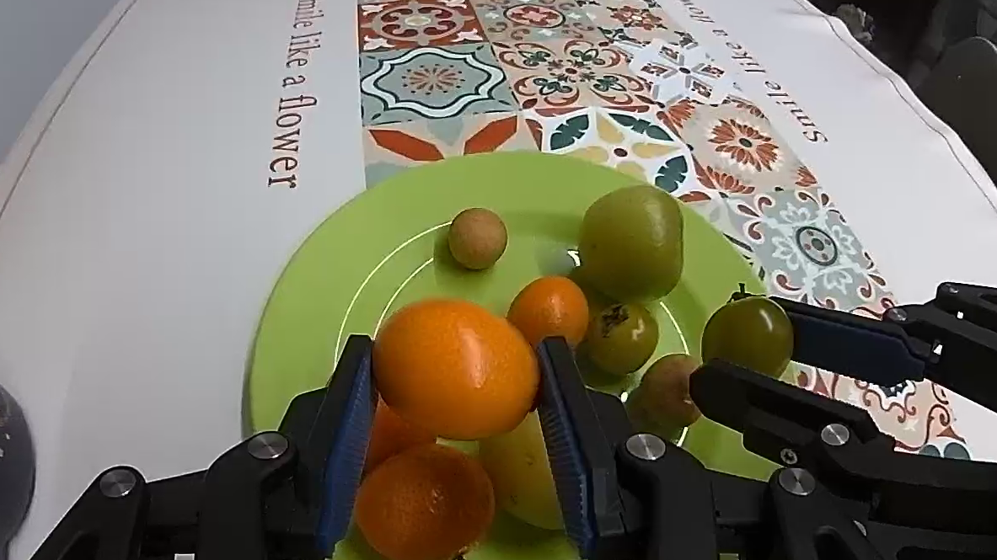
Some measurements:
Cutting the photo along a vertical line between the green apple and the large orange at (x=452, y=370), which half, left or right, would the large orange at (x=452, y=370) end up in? left
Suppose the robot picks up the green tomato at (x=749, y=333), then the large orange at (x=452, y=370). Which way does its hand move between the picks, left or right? left
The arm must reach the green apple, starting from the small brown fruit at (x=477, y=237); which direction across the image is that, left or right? right
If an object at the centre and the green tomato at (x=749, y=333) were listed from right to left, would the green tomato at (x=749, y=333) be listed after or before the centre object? before
